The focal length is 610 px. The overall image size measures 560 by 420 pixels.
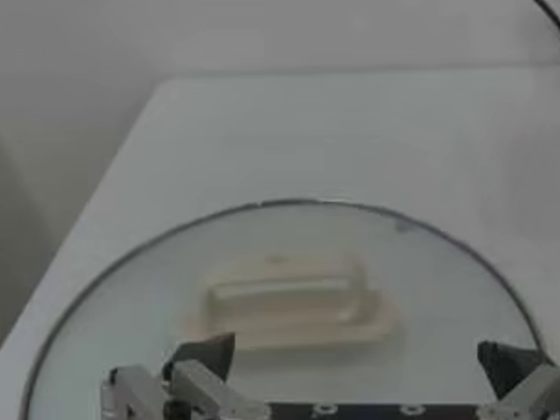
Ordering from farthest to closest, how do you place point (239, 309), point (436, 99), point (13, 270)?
point (13, 270)
point (436, 99)
point (239, 309)

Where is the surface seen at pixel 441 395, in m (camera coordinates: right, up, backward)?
(0.083, -0.095, -0.305)

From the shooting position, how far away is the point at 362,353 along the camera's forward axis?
330 millimetres

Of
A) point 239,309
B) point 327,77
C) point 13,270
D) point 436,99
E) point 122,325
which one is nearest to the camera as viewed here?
point 239,309

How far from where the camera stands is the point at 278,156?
1.683ft

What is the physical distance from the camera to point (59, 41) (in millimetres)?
642

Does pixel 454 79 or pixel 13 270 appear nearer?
pixel 454 79

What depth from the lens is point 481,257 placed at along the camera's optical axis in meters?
0.392

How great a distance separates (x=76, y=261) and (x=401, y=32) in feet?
1.283

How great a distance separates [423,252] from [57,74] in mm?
462

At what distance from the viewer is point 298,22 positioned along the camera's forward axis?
0.616m

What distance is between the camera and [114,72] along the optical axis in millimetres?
659

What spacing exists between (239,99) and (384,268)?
28.9 centimetres

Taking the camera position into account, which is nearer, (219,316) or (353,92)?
(219,316)

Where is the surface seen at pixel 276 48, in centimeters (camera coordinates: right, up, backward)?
(-0.3, 16.9, -63.2)

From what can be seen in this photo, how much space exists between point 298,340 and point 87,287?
161mm

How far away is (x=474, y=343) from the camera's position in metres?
0.329

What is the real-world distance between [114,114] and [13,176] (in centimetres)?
15.8

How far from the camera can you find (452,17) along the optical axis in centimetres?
60.1

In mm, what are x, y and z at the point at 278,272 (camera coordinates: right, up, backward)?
(0, -31, -303)

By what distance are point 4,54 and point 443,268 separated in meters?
0.520

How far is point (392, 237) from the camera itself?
1.336 ft

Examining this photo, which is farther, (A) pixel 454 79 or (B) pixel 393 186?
(A) pixel 454 79
